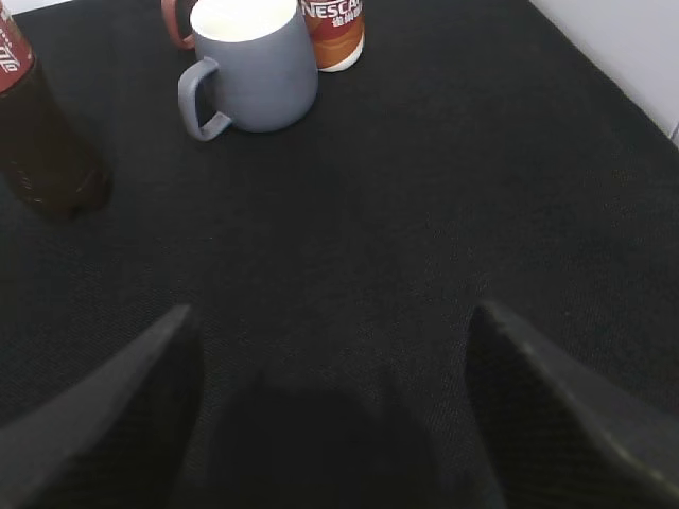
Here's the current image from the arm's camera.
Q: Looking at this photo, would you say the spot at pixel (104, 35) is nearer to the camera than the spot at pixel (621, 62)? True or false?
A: False
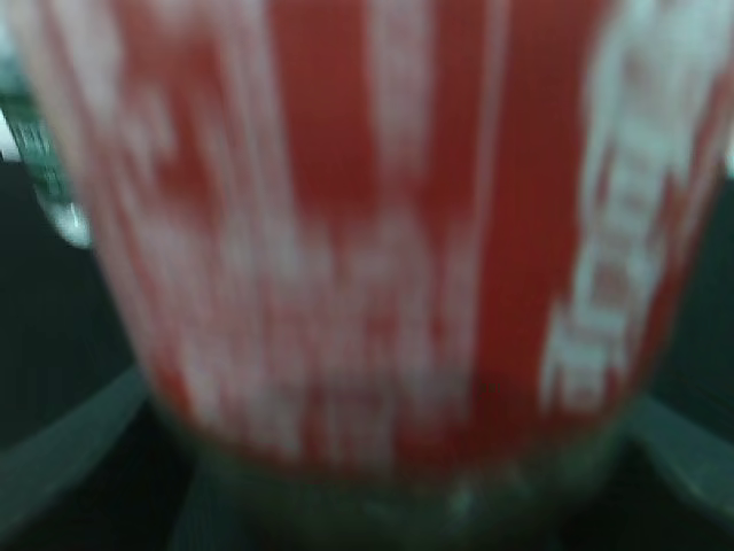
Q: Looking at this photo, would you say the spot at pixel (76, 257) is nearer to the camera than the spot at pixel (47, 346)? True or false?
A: False
